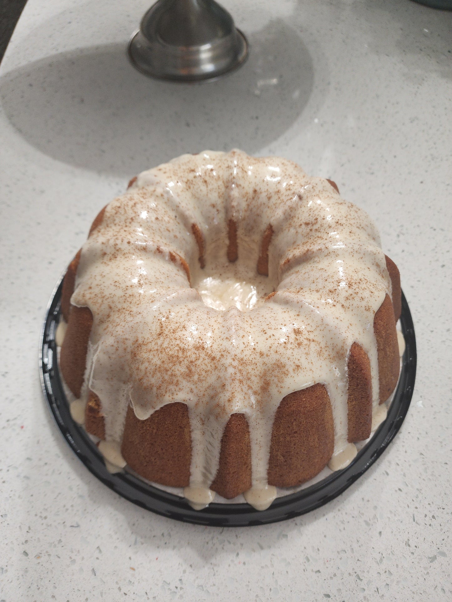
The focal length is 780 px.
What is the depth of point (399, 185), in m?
0.81
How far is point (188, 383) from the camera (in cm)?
55.3
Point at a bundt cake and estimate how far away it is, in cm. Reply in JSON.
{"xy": [230, 326], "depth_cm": 56.8}
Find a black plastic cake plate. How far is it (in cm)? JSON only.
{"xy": [217, 509], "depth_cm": 59.0}
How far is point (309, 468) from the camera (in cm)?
59.0
